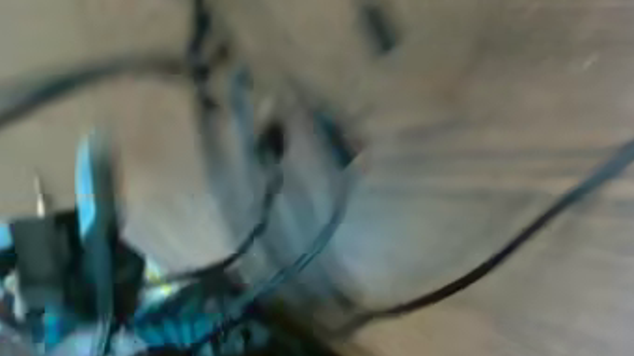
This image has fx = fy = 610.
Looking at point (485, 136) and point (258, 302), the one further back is point (258, 302).
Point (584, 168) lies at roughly 0.291 metres from the camera.
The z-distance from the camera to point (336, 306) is 0.479 metres.
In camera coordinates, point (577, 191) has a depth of 0.297 metres.
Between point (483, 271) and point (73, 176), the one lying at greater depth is point (73, 176).
